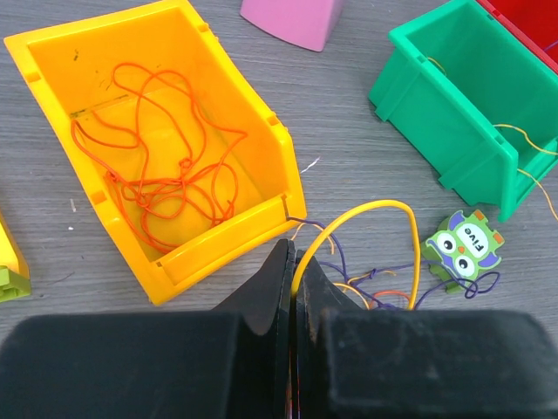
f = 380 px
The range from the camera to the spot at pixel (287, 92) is 36 cm.
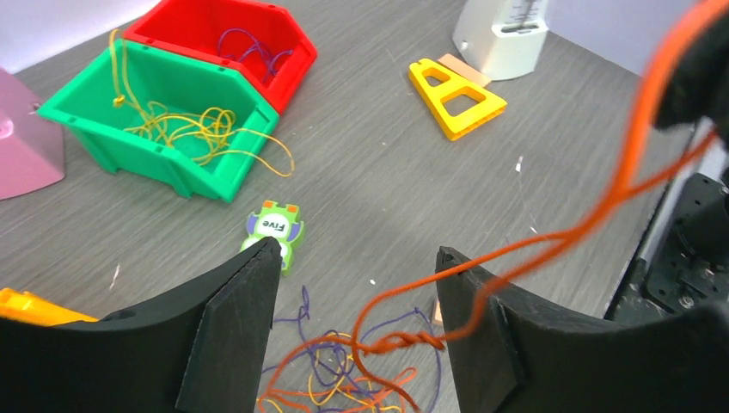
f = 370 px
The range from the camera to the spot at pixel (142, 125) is 43 cm.
